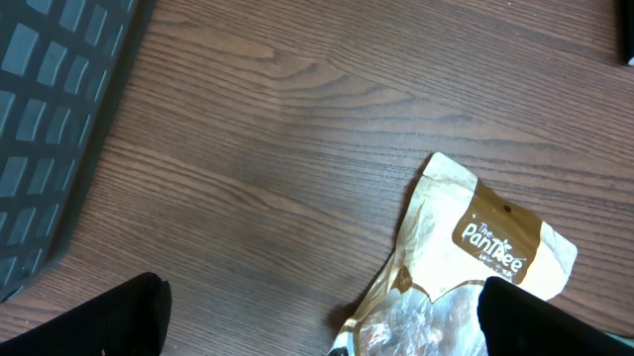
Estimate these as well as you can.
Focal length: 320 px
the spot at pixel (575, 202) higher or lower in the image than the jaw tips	higher
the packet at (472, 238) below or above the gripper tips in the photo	above
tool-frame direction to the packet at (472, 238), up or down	down
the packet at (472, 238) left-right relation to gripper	right
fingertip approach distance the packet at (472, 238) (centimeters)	14.0
